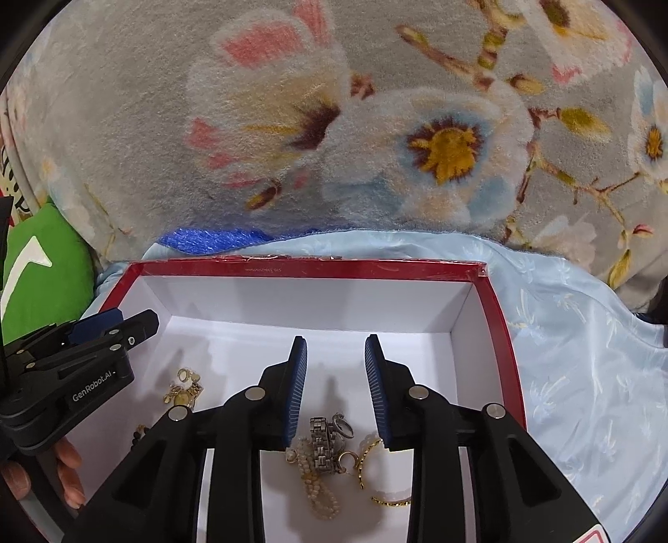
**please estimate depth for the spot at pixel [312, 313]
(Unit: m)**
0.227 m

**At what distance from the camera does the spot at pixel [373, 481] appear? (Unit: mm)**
146 mm

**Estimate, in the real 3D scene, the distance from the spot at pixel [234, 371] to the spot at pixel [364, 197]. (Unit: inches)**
8.6 in

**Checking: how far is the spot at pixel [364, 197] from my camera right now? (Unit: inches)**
10.4 in

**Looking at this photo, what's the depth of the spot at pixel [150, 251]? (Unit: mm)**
301 mm

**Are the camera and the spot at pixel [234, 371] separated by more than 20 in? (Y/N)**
N

